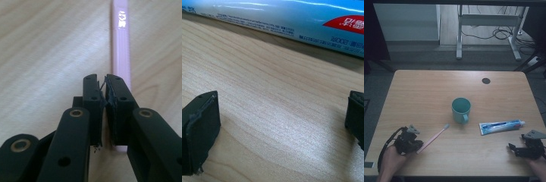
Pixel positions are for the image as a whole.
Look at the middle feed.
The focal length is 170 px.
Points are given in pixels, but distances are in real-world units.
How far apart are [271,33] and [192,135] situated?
0.356ft

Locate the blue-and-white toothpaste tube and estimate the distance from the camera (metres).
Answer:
(290,23), 0.120 metres

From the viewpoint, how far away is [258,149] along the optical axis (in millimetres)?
97

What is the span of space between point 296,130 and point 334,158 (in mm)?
26

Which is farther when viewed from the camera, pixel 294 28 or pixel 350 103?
pixel 294 28

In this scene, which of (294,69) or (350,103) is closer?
(350,103)

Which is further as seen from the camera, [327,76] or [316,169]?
[327,76]

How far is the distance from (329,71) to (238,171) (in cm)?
9.2

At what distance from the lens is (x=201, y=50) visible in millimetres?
132

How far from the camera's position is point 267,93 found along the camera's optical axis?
11.5 cm

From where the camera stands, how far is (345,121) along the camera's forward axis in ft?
0.34

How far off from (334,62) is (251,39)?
6.9cm

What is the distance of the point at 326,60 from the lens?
0.423 feet

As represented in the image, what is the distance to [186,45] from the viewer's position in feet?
0.44

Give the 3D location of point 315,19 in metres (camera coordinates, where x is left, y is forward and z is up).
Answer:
(-0.029, 0.113, 0.049)

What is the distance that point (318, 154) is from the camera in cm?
9.7

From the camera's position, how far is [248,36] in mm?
140

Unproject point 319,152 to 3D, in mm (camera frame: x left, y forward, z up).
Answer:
(-27, 97, -36)
